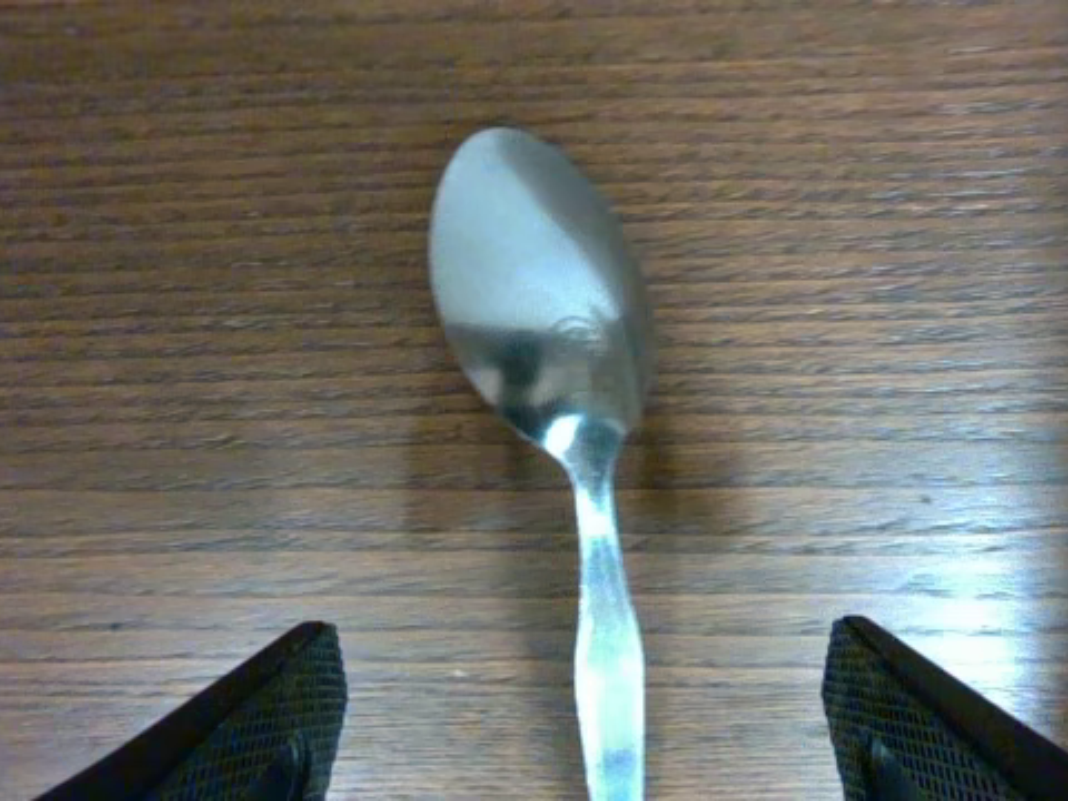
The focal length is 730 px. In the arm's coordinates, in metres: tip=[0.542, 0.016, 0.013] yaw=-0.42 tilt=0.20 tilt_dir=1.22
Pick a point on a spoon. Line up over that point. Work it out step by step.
Spoon: pixel (539, 299)
Going straight down, the gripper lands at: (585, 613)
Offset right in the picture ~ -0.005 m
Offset up in the picture ~ 0.046 m
Picture right, in the arm's axes = (cos(yaw), sin(yaw)) = (cos(-0.42), sin(-0.42)) = (0.913, -0.408)
Picture up, in the arm's axes = (-sin(yaw), cos(yaw)) = (0.408, 0.913)
Move = offset right * picture right + offset up * picture up = -0.005 * (0.913, -0.408) + 0.046 * (0.408, 0.913) = (0.014, 0.044) m
New position = tip + move = (0.542, 0.016) + (0.014, 0.044) = (0.556, 0.060) m
Length of the move = sqrt(0.014**2 + 0.044**2) = 0.046 m
Lined up before moving (within 0.02 m)? 0.046 >= 0.02, so no
